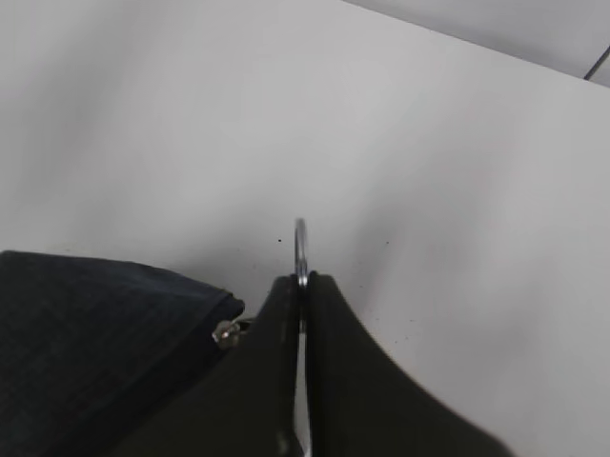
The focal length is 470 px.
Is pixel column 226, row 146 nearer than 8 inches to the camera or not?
No
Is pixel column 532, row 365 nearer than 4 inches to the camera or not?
No
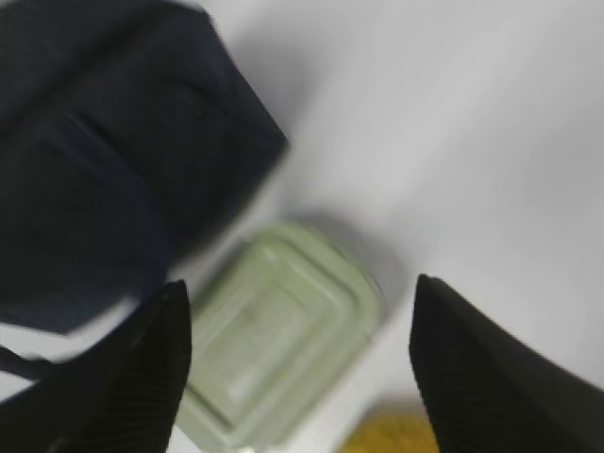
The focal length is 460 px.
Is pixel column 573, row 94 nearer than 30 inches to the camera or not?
Yes
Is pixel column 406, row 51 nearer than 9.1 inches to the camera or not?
No
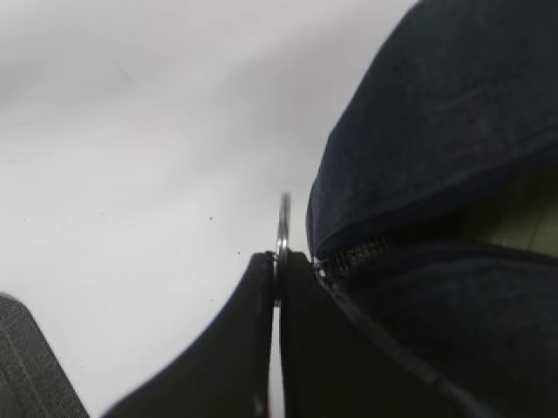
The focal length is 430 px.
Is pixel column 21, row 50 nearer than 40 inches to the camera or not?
Yes
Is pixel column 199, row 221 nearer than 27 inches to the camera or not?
Yes
